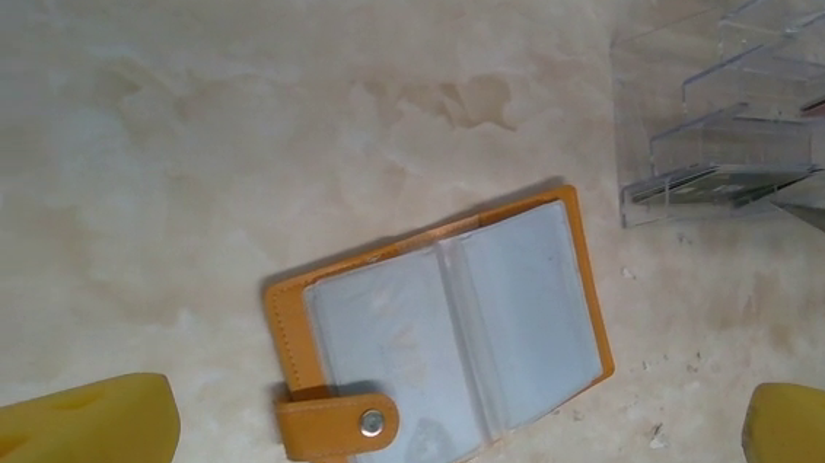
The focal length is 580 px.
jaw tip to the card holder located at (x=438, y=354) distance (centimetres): 15.4
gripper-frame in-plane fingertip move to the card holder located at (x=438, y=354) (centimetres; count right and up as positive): -1.0, -9.5
